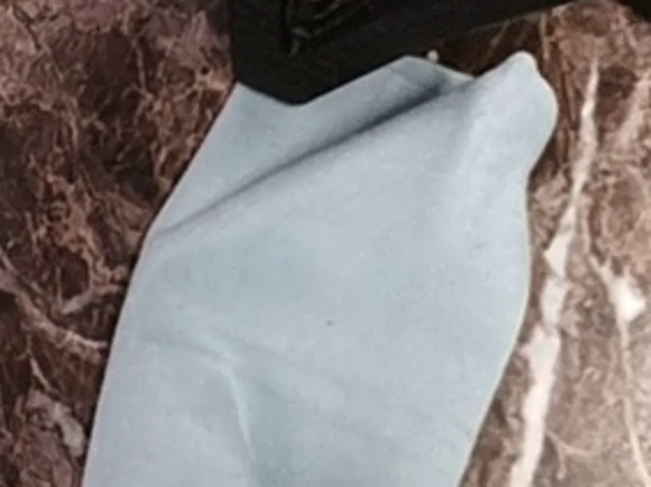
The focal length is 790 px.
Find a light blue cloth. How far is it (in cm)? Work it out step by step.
Location: (319, 326)
Opposite edges: (126, 305), (478, 422)
Size in pixels = √((478 - 126)² + (422 - 305)²) = 371 px
Physical size ≈ 6.7 cm
Distance from the camera = focal length · physical size / size in pixels = 790 · 6.7 / 371 = 14.3 cm
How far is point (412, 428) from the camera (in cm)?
13.6
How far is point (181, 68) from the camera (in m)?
0.158
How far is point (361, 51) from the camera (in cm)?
13.0
